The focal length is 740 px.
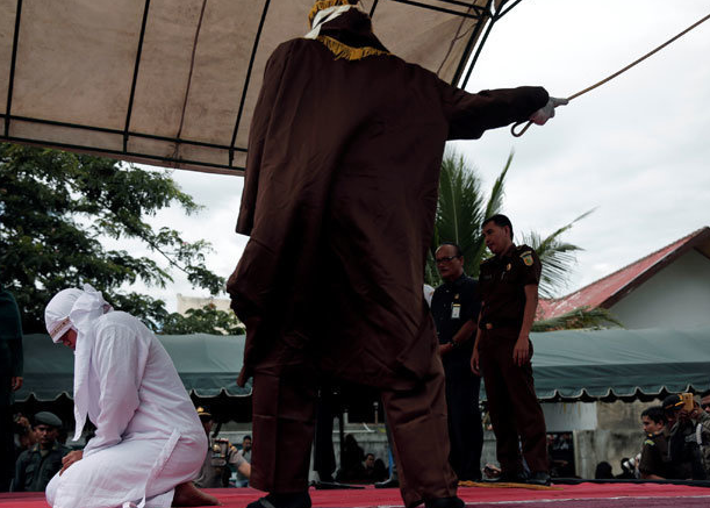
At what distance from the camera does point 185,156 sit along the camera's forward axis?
6.38m

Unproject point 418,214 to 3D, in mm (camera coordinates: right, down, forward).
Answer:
(220, -136, 2563)

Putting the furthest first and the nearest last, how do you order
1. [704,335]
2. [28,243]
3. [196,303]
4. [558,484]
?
1. [196,303]
2. [28,243]
3. [704,335]
4. [558,484]

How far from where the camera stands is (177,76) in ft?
20.0

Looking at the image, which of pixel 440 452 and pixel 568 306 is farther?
pixel 568 306

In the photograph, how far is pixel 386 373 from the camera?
2336mm

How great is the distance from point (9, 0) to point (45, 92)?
2.31 feet

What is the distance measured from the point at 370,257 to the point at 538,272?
3.03m

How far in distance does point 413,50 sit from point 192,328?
1148 centimetres

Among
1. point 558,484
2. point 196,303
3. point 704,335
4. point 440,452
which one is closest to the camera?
point 440,452

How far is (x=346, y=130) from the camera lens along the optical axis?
2498 millimetres

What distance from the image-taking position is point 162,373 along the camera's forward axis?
3.59 meters

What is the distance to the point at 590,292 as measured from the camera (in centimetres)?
2468

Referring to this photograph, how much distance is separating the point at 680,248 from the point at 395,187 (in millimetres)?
20287

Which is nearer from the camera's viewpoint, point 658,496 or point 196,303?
point 658,496

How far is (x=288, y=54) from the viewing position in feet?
8.65

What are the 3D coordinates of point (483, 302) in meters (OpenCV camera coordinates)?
(0.94, 0.35, 5.40)

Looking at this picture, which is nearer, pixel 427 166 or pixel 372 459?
pixel 427 166

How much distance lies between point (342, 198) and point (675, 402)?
7.08 meters

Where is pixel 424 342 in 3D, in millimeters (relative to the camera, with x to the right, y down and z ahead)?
(225, 285, 2394)

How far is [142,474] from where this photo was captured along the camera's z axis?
3328mm

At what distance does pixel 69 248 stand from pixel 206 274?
3320mm

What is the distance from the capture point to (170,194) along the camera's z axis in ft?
52.1
